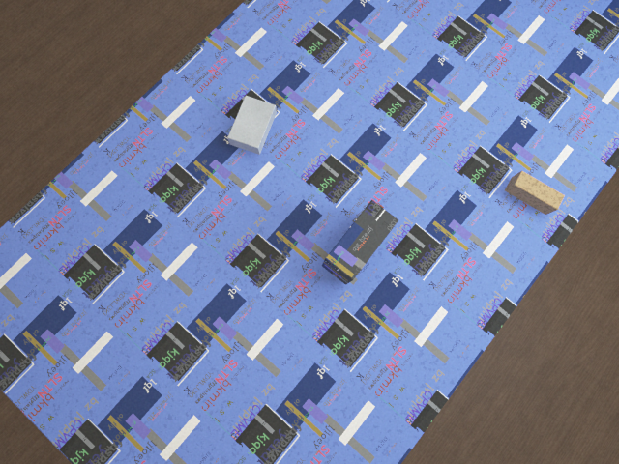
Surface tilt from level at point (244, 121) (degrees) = 0
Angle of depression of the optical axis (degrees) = 78
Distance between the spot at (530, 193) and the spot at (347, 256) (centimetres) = 27.2
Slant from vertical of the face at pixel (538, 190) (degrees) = 89
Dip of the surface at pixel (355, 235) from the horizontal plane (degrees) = 0
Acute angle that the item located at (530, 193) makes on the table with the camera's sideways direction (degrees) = 32
